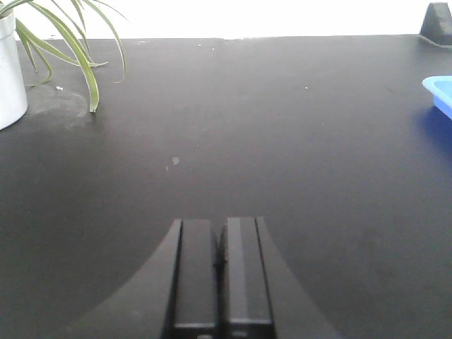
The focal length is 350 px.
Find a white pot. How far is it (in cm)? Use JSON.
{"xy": [13, 97], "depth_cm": 45.8}
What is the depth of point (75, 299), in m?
0.254
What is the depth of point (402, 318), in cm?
23.9
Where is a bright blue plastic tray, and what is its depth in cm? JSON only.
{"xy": [438, 85], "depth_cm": 50.6}
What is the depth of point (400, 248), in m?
0.289
